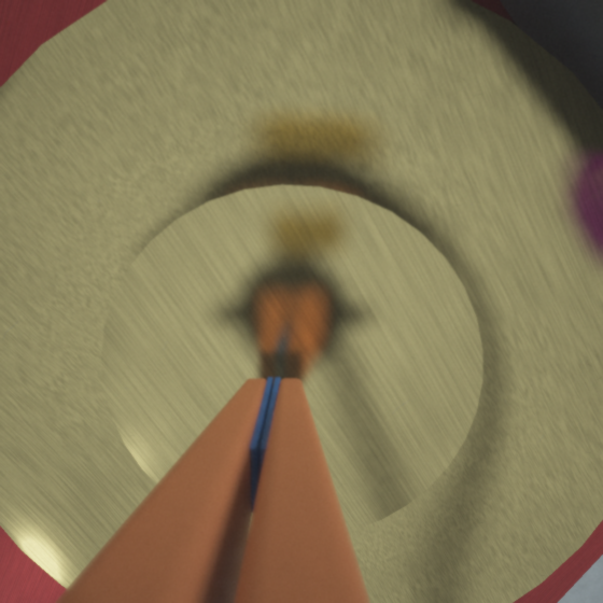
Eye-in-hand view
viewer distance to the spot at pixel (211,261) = 4 inches.
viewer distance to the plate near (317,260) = 4 inches.
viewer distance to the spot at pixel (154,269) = 4 inches.
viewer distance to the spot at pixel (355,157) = 4 inches.
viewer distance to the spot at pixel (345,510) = 5 inches.
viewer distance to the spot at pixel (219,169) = 4 inches.
